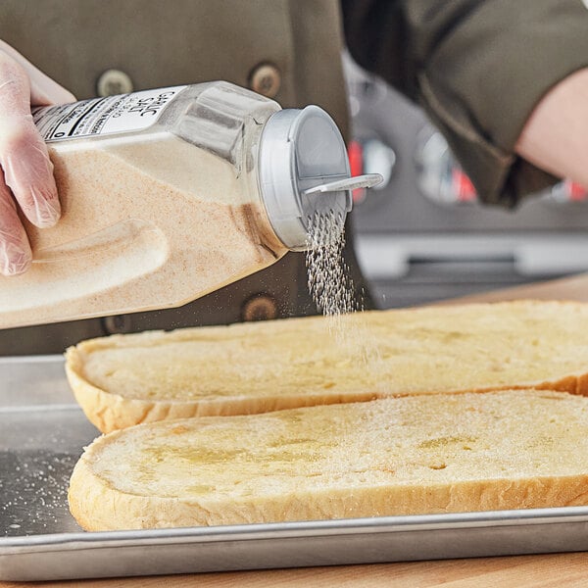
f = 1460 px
the bottle label @ (103,115) range from camera: 652 mm
dist the shaker bottle cap @ (305,172) to the bottle label @ (103,115): 95 mm
the shaker bottle cap @ (305,172) depth from viewpoint: 640 mm
depth of the spot at (307,447): 712 mm
the spot at (286,469) depth from viewpoint: 682 mm
distance the spot at (307,447) to the spot at (286,469): 32 mm
